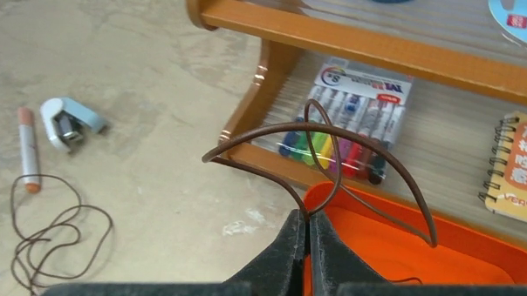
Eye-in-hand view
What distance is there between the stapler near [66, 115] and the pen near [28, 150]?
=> 0.058 meters or so.
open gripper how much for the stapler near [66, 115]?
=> 0.048 meters, roughly.
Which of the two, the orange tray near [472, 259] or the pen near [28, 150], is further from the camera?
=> The pen is further.
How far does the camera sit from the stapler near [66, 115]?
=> Maybe 0.424 meters.
